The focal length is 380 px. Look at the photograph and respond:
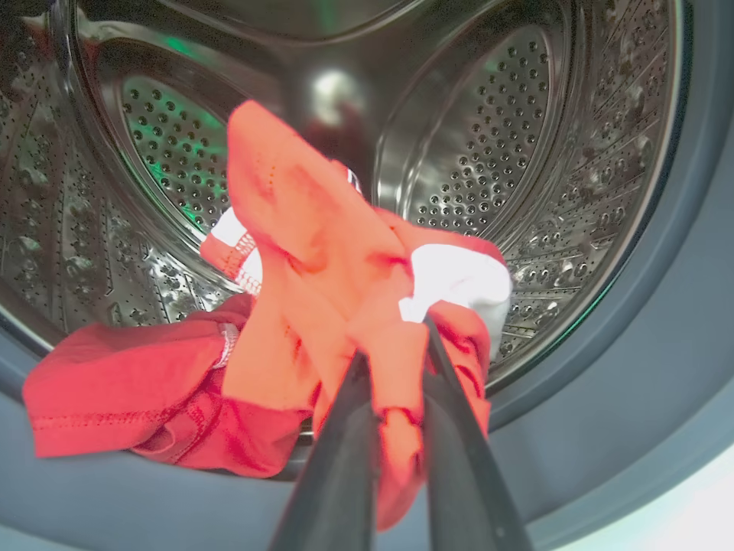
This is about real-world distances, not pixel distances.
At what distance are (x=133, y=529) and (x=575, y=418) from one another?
186 mm

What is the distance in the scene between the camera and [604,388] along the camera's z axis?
4.69 inches

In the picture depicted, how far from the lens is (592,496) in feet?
0.360

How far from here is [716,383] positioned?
0.275ft

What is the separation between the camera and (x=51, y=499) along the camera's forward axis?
0.159 m

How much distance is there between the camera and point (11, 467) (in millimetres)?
157

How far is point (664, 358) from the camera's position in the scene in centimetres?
10.0

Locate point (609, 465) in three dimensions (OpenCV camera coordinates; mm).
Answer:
(74, 59, 107)

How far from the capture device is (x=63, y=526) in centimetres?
15.4

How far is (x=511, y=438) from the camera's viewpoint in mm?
148

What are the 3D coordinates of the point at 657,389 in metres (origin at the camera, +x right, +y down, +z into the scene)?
(0.084, 0.033, 0.100)

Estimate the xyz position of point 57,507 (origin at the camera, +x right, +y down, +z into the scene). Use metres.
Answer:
(-0.127, 0.095, 0.158)

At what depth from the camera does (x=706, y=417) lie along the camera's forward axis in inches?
3.35
